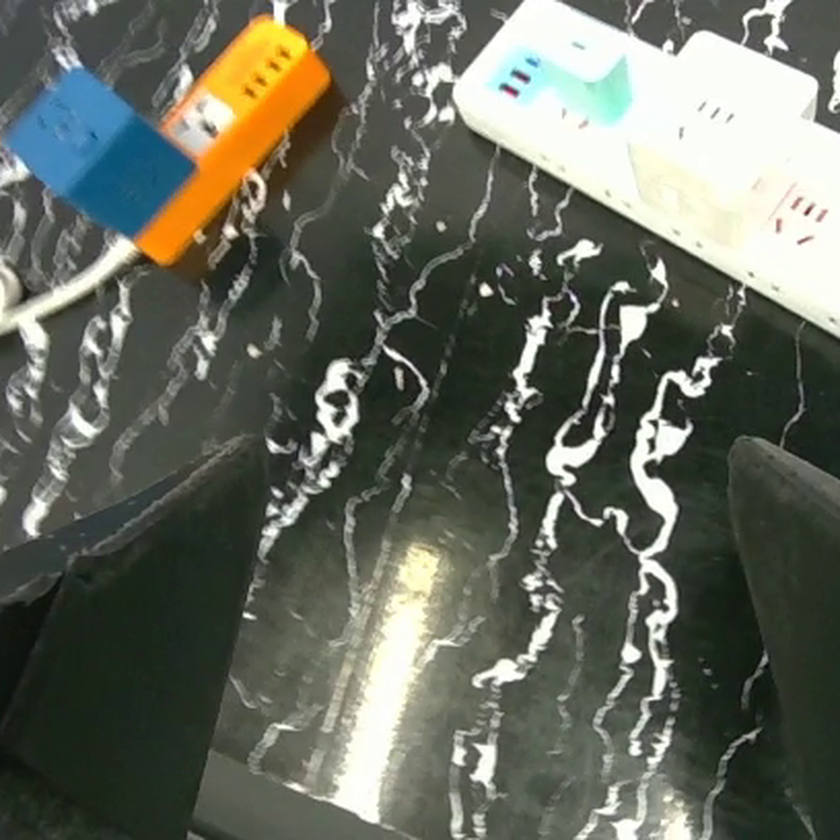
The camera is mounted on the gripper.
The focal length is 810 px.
Is the blue cube plug located at (87, 145) too wide to fit in a gripper that opens to 31 millimetres? Format: JSON Answer: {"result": true}
If the blue cube plug located at (87, 145) stays put, which way does the white power strip located at (698, 141) go to reach it, right or left? Format: JSON Answer: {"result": "left"}
